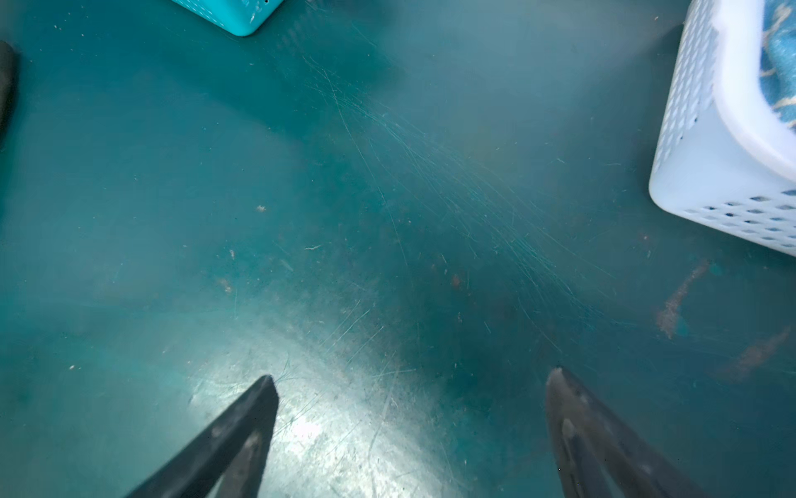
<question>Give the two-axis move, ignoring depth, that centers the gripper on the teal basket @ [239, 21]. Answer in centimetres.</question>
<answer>Correction is 14.9 cm to the left and 13.4 cm up.</answer>
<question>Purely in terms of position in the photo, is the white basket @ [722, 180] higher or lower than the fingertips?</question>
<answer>The white basket @ [722, 180] is higher in the photo.</answer>
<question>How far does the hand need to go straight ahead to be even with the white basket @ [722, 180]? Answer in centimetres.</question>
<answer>Roughly 7.8 cm.</answer>
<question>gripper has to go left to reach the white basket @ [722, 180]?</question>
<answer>no</answer>
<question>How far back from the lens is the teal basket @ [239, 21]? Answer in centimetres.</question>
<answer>Its depth is about 26.6 cm.</answer>
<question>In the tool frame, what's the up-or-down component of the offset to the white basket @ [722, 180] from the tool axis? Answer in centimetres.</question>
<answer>Estimate: 4.3 cm up.</answer>
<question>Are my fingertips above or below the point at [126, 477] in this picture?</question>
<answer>The fingertips appear above the point at [126, 477] in the picture.</answer>
